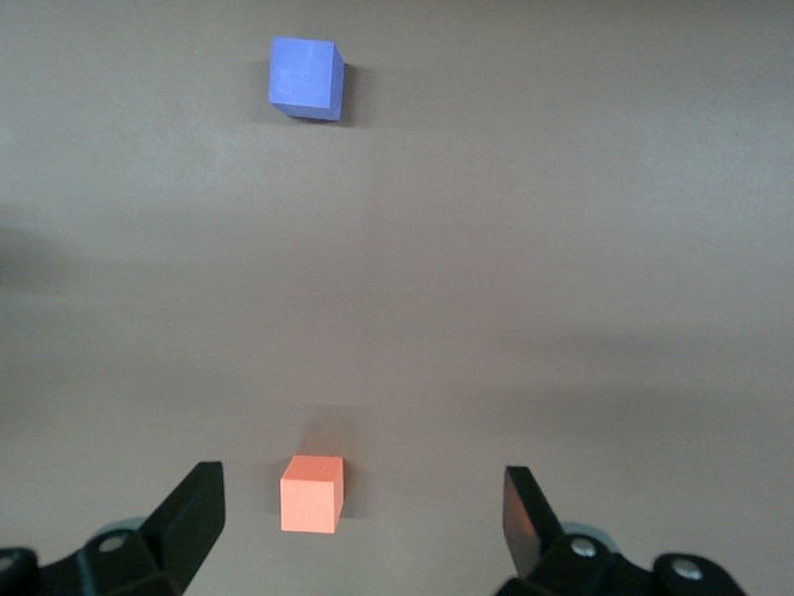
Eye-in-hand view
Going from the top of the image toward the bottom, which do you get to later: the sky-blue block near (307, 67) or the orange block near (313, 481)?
the orange block
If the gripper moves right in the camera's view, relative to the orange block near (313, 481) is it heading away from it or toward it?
away from it
